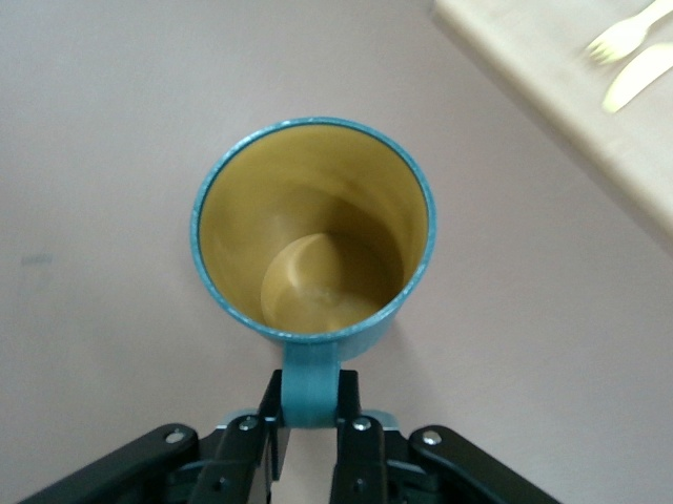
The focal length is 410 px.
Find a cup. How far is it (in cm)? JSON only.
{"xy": [313, 226], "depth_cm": 20.6}
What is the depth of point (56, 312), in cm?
25.3
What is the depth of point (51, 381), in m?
0.239
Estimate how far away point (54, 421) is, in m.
0.231
